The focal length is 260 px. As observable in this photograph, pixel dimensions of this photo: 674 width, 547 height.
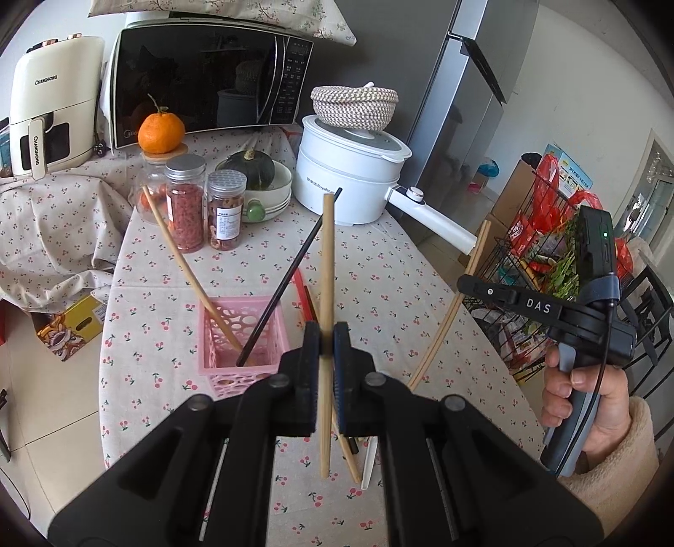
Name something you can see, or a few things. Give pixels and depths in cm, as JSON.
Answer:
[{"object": "microwave", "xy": [211, 84], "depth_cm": 39.4}, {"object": "white electric pot", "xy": [350, 177], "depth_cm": 45.1}, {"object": "green squash", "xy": [257, 173], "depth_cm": 42.3}, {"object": "pink perforated basket", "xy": [228, 337], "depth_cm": 22.8}, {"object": "wooden chopstick", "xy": [185, 269], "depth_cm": 19.5}]

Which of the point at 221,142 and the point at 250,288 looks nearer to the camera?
the point at 250,288

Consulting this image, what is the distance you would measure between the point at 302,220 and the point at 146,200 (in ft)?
1.027

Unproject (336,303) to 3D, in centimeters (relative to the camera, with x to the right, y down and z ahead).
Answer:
(1.7, 5.8, 38.9)

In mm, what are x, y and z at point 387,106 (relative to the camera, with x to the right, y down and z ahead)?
(117, -301, 415)

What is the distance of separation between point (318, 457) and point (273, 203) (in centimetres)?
39.4

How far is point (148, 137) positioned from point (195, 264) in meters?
0.222

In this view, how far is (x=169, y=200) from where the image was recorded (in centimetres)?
30.8

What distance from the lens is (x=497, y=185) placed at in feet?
7.148

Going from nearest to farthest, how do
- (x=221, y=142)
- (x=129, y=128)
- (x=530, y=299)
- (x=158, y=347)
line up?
(x=530, y=299)
(x=158, y=347)
(x=129, y=128)
(x=221, y=142)

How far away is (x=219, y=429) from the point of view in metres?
0.062

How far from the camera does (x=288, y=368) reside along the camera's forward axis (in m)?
0.086

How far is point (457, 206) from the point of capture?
1.287 metres

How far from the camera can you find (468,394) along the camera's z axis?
0.306 meters

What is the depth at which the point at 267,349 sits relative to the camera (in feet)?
0.935

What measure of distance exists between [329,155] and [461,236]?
289 mm

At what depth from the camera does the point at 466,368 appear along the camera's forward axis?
344mm

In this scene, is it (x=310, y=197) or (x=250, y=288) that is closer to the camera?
(x=250, y=288)
